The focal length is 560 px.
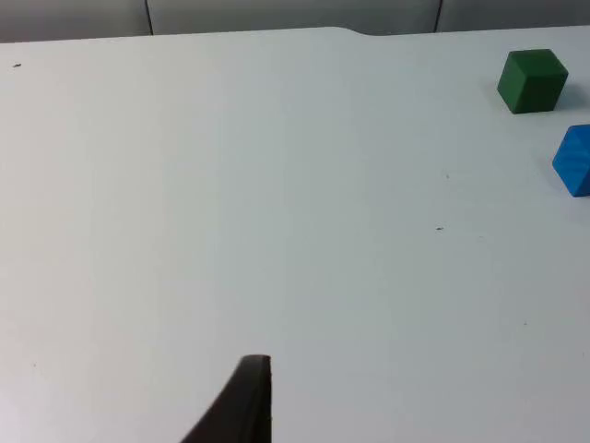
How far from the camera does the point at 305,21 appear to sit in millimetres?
825

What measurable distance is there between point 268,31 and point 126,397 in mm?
533

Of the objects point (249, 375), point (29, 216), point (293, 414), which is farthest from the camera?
point (29, 216)

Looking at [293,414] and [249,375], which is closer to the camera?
[249,375]

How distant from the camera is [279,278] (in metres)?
0.497

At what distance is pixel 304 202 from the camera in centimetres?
55.8

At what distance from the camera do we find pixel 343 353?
0.449m

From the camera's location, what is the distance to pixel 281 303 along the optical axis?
1.574 ft

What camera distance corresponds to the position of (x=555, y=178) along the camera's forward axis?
0.584 meters

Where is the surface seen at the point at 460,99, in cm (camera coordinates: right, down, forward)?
(19.2, -15.7, 67.4)

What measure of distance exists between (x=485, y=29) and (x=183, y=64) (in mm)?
455

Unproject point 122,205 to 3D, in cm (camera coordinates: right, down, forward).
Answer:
(-17.2, -2.6, 55.5)

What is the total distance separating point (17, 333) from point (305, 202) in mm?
276

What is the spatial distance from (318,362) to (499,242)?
0.211 m

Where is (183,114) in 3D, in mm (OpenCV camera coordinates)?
(-131, -134, 650)

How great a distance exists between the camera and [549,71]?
62.4 centimetres

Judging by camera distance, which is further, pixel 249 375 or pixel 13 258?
pixel 13 258

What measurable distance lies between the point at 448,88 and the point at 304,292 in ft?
1.148

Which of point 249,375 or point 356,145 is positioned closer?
point 249,375

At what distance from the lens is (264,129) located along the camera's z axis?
0.633 metres

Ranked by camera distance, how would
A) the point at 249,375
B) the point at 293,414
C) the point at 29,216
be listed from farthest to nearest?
the point at 29,216
the point at 293,414
the point at 249,375

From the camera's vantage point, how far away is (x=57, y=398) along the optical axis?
0.423 meters

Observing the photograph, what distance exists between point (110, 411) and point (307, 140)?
1.123 ft
